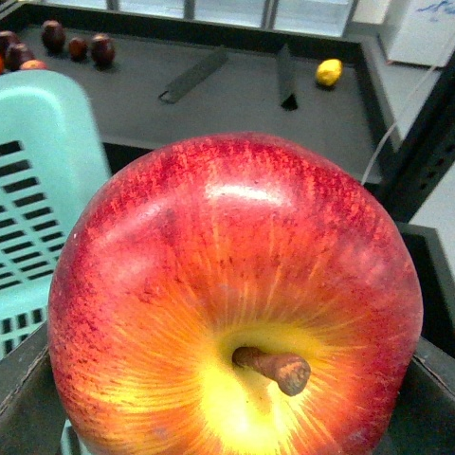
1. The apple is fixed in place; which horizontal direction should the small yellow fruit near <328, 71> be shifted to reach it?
left
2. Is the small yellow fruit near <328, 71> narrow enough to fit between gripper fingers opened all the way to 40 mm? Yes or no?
no
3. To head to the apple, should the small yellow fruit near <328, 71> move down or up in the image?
down
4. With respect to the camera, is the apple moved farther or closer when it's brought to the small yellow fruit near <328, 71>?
farther
